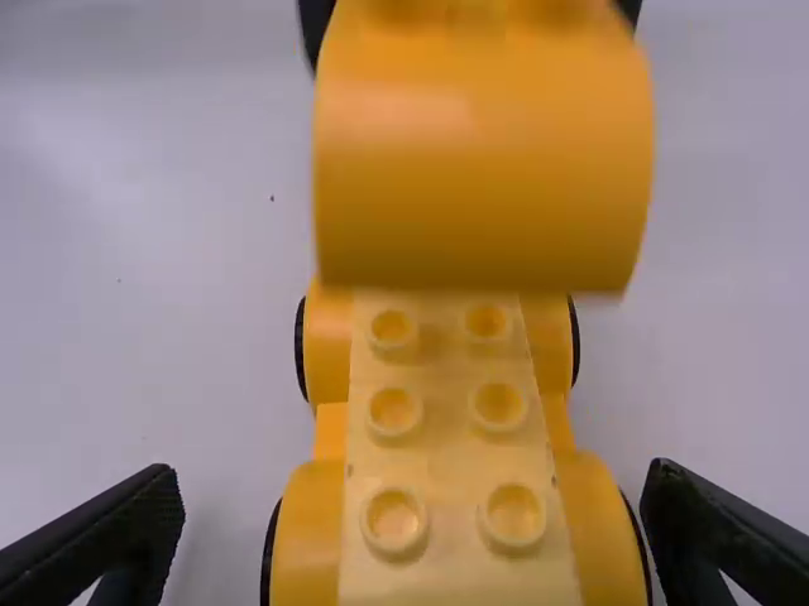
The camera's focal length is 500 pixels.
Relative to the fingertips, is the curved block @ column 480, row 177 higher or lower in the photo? Higher.
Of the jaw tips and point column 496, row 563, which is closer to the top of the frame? The jaw tips.
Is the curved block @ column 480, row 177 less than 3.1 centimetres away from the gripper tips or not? No.
